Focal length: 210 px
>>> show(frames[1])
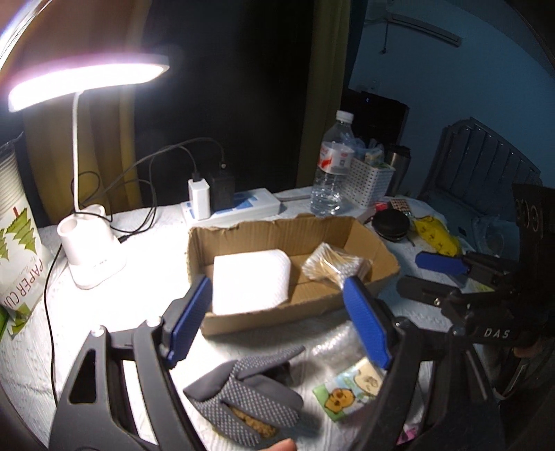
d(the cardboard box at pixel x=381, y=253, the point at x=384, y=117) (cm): 173
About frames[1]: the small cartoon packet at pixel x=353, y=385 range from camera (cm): 14
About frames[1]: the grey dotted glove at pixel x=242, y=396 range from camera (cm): 13
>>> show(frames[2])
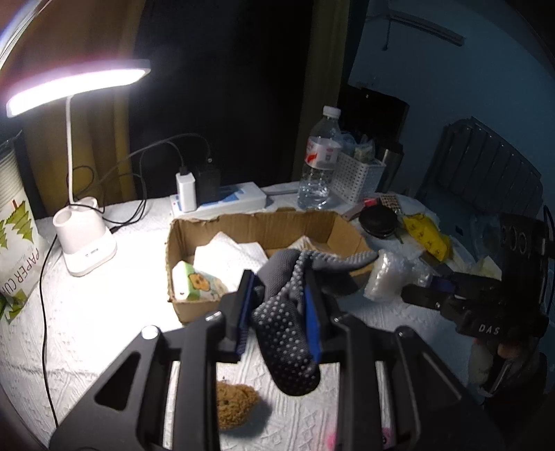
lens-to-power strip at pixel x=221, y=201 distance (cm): 39
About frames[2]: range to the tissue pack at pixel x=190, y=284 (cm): 20
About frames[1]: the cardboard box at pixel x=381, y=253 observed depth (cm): 29
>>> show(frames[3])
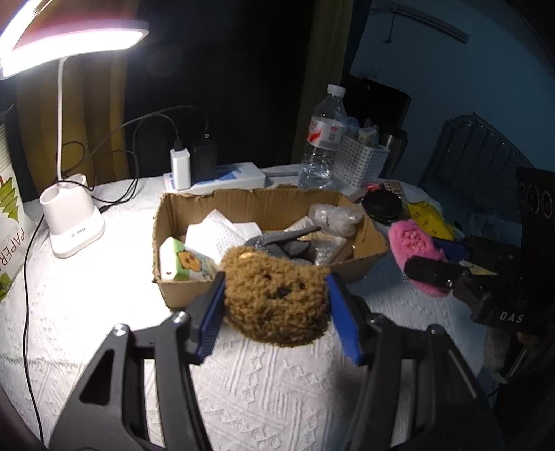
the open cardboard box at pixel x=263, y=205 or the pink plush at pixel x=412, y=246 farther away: open cardboard box
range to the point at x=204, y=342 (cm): 7
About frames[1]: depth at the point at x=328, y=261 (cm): 29
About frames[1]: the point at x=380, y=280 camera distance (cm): 23
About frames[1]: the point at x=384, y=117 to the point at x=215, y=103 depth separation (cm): 81
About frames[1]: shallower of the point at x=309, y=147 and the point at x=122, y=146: point at x=122, y=146
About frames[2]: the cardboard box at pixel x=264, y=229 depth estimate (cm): 32
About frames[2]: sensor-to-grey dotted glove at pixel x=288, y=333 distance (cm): 9
